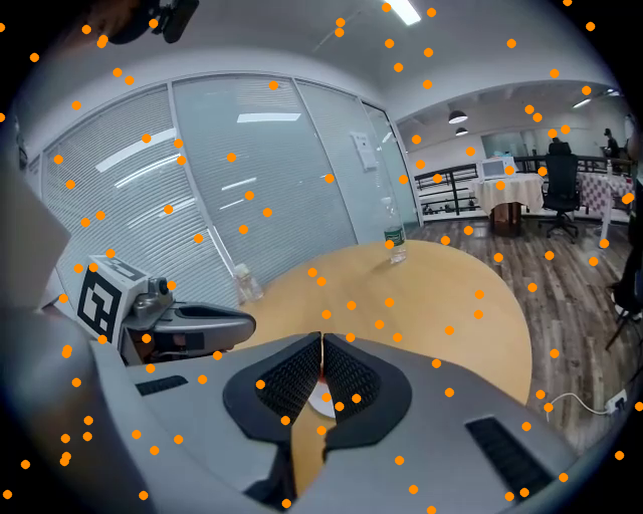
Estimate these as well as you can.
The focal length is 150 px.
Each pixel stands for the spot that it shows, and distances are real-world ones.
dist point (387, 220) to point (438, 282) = 25.1cm
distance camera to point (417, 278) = 39.8cm
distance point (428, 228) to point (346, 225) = 192.6cm
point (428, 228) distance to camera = 233.0cm
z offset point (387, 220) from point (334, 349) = 38.8cm
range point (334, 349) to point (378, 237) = 172.8cm
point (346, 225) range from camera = 134.9cm
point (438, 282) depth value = 34.5cm
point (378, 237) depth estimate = 167.3cm
